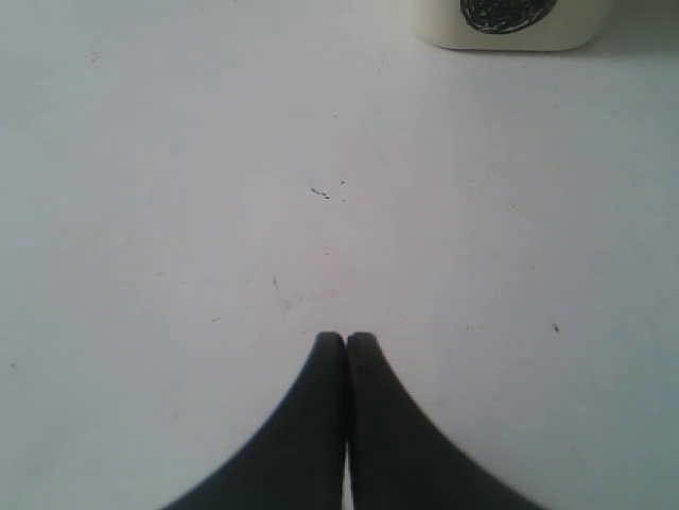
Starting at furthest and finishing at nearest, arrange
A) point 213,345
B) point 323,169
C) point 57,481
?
point 323,169 → point 213,345 → point 57,481

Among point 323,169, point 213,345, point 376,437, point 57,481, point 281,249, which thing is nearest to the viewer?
point 376,437

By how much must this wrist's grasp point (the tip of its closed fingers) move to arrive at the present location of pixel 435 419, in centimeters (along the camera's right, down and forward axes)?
(4.0, 4.7, 10.2)

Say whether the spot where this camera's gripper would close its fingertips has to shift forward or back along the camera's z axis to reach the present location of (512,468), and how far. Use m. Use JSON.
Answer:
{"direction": "forward", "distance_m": 0.087}

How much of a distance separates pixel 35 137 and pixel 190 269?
0.185m

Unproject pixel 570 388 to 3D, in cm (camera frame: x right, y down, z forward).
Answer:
(10.1, 6.8, 22.8)

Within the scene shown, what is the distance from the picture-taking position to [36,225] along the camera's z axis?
31.4 centimetres

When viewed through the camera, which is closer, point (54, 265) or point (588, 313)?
point (588, 313)

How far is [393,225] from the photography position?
29.8 cm

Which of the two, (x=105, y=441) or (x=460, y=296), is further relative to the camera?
(x=460, y=296)

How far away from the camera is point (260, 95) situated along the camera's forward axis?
1.302 ft

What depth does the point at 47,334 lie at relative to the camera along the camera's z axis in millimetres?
262

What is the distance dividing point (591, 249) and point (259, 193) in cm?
19.1

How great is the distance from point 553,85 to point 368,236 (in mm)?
199

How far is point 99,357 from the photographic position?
0.824 feet

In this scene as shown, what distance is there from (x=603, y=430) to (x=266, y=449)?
0.192m

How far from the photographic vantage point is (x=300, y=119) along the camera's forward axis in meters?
0.373

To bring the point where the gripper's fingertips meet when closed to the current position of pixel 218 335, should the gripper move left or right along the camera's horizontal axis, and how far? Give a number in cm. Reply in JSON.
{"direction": "left", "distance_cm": 6.0}

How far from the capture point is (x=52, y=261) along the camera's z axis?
294mm

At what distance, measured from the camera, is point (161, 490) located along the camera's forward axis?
0.689 ft

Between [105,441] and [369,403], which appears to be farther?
[105,441]

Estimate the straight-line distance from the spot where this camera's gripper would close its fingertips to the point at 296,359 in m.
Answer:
0.129

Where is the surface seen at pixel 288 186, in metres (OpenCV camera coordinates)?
(-0.031, -0.028, 0.326)

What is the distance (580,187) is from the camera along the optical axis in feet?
1.025

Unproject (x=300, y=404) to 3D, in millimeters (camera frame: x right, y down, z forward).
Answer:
(-6, 28, 85)

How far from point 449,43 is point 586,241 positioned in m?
0.205

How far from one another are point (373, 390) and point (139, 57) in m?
0.432
